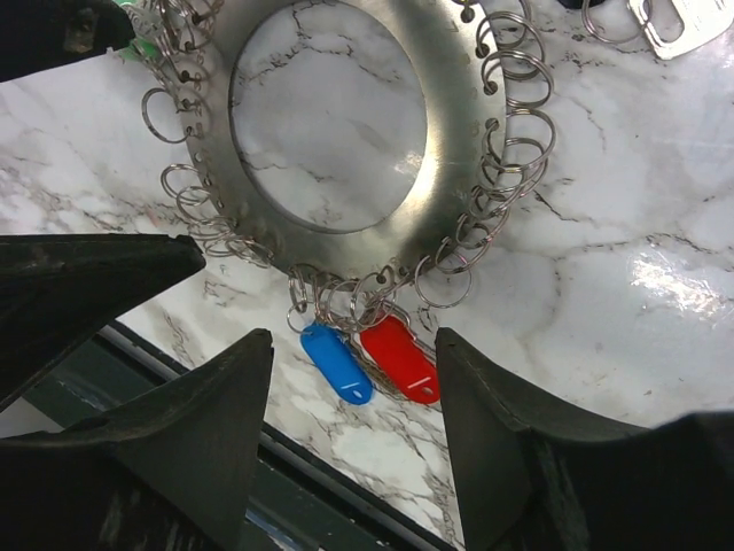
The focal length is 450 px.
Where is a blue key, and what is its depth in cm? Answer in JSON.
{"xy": [322, 343], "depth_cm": 21.8}
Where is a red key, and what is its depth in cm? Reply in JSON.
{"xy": [388, 341], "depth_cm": 20.0}
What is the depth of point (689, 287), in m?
0.15
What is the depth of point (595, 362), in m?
0.17
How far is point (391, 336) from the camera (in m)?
0.20
